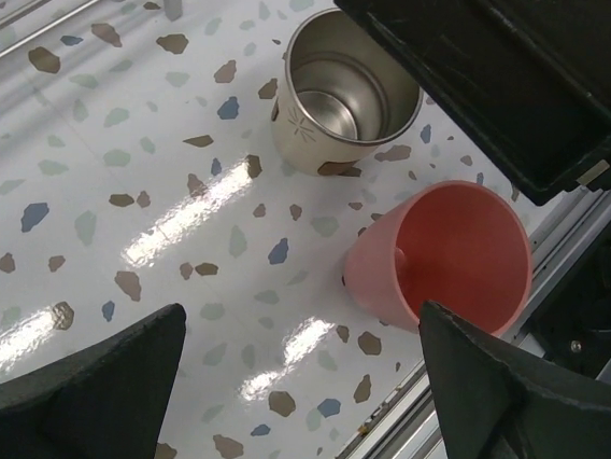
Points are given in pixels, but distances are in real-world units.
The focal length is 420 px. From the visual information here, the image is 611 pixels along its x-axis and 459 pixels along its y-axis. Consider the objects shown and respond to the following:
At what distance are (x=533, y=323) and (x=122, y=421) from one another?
306mm

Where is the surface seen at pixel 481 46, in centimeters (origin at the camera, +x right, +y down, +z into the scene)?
(4.4, -4.6, 10.4)

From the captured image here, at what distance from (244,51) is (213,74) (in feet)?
0.096

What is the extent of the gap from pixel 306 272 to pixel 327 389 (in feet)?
0.258

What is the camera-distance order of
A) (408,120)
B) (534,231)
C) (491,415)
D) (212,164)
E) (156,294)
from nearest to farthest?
(491,415), (408,120), (156,294), (212,164), (534,231)

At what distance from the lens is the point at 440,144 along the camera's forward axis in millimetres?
324

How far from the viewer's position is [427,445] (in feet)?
0.917

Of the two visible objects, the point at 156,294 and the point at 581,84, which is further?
the point at 156,294

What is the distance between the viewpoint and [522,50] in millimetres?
100

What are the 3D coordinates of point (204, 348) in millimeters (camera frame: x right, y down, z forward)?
(-62, 73, 260)

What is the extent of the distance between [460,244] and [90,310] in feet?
0.717

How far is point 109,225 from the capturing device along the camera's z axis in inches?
10.18

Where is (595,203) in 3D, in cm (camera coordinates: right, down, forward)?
(25.3, -2.3, 35.0)

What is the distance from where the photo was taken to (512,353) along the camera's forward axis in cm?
9.3

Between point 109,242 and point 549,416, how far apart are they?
0.820ft

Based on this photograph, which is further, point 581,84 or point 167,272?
point 167,272

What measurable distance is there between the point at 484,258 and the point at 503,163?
0.432 feet

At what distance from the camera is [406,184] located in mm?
311

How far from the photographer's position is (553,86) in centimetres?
10.0

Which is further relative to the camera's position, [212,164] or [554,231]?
[554,231]

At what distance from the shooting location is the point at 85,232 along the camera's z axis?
0.837ft

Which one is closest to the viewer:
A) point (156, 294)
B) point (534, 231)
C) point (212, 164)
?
point (156, 294)

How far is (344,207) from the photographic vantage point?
11.69 inches
